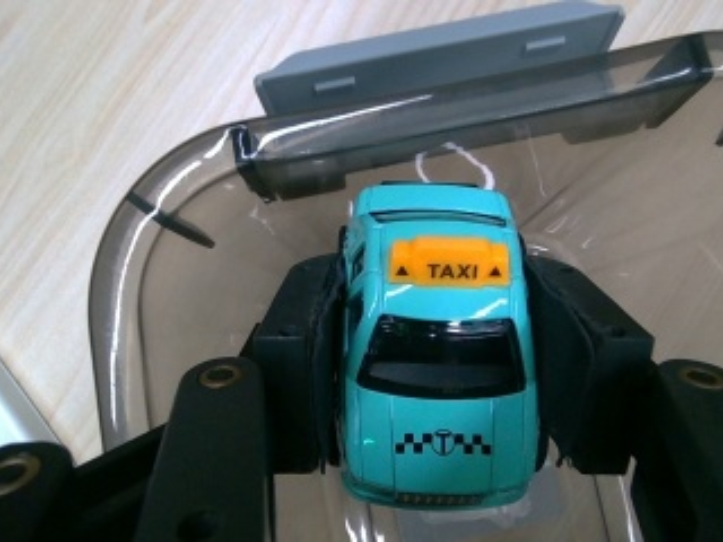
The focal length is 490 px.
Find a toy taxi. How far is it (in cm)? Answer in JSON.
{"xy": [439, 396], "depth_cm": 8.6}
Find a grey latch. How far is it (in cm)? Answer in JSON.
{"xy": [403, 62], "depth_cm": 11.2}
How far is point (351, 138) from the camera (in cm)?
10.3
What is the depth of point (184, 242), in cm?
10.5
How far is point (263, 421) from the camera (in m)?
0.062
